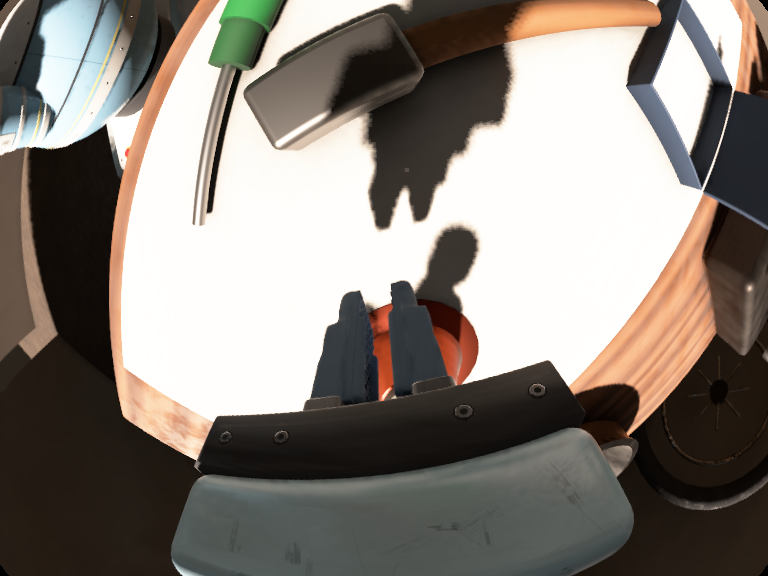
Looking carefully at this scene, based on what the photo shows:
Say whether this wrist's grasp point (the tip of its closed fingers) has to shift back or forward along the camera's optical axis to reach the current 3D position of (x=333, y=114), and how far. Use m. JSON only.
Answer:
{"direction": "back", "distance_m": 0.030}

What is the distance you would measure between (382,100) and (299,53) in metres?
0.054

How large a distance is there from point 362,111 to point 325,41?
4.8 cm

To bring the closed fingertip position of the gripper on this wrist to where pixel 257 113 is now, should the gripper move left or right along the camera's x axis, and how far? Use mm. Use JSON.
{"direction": "left", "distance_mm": 64}

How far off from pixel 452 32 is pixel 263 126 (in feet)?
0.380

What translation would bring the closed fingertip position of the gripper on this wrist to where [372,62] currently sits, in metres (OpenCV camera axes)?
(-0.004, -0.122, -0.044)

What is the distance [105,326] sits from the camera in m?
1.155

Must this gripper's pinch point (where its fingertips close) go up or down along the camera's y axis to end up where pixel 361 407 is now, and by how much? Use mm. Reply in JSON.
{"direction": "down", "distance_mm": 18}

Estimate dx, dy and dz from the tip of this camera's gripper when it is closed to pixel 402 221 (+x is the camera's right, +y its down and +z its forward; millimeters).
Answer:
(14, -55, 33)

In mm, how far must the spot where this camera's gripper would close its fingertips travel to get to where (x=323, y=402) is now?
79

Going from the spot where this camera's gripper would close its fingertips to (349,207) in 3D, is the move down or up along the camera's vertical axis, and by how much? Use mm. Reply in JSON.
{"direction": "up", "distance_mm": 64}

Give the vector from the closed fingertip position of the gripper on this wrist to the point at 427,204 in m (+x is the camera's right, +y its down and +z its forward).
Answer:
(0.030, -0.066, 0.029)

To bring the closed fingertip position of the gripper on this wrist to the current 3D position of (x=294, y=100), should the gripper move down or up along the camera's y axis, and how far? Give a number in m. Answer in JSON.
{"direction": "up", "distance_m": 0.105}

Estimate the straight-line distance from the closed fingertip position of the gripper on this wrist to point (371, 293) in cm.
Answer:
5.7

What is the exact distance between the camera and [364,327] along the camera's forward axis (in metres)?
0.118

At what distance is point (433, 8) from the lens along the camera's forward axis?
12.0 cm

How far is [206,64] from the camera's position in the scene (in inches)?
4.99

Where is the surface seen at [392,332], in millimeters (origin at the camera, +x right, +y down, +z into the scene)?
(3, 17, 108)

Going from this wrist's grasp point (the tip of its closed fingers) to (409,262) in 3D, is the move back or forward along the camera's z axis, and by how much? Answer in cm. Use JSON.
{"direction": "forward", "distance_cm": 4.7}

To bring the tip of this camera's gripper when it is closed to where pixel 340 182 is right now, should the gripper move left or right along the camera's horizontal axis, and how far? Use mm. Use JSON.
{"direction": "left", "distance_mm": 26}
